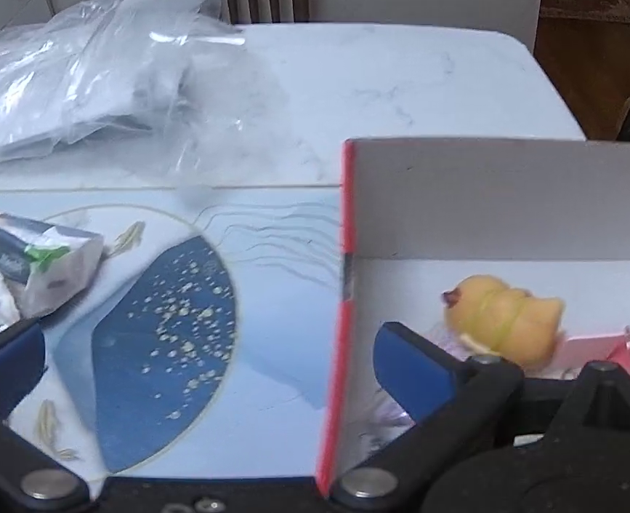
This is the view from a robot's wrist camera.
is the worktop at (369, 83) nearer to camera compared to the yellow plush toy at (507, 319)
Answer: No
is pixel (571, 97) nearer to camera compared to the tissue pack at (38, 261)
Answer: No
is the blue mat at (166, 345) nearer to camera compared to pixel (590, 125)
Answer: Yes
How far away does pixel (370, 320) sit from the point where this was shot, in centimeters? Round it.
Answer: 36 centimeters
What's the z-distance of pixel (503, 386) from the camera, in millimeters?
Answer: 87 millimeters
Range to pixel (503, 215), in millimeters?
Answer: 353 millimeters
